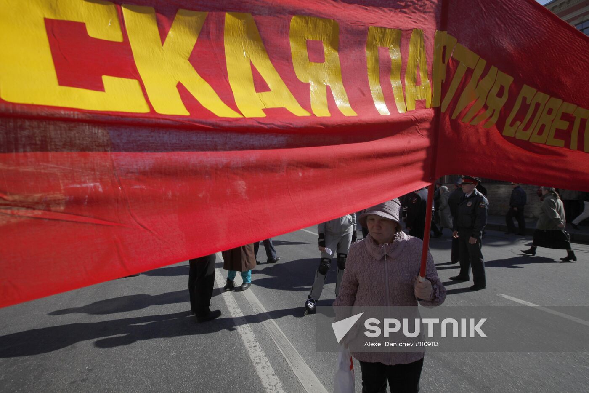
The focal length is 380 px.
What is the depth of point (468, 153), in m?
1.87
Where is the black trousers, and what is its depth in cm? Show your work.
Position in the image: (393, 376)
Opposite edges: (362, 378), (420, 376)
Span in the image = √((420 - 362)² + (378 - 376)²) = 58 px
Real span ≈ 33.4 cm
Depth = focal length × real span / span in the image = 380 × 33.4 / 58 = 218.8 cm
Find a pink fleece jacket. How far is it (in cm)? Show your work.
Position in the image: (383, 276)
Opposite edges: (387, 364), (398, 232)
Span in the image = √((398 - 387)² + (364 - 232)²) = 132 px
Real span ≈ 75.4 cm
Depth = focal length × real span / span in the image = 380 × 75.4 / 132 = 217.1 cm
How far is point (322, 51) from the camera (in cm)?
154.7
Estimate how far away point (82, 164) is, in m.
1.19
